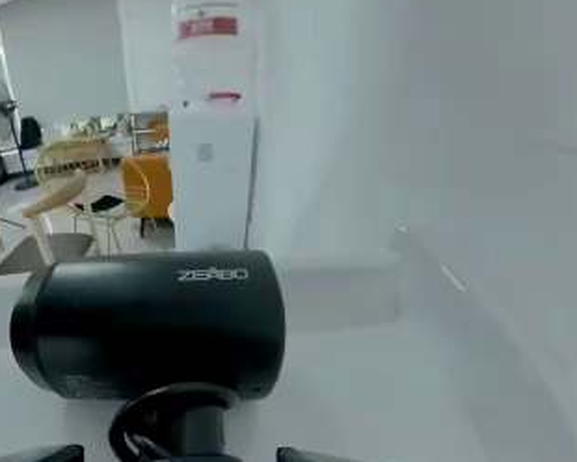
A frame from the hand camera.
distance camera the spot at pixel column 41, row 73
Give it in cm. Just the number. 297.0
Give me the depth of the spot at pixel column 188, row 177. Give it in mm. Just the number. 1094
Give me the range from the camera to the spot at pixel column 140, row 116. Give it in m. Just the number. 3.792
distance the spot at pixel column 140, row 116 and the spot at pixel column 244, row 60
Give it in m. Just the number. 3.581
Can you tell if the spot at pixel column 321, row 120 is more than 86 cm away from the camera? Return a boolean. False
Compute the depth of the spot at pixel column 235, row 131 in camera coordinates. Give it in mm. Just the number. 1053
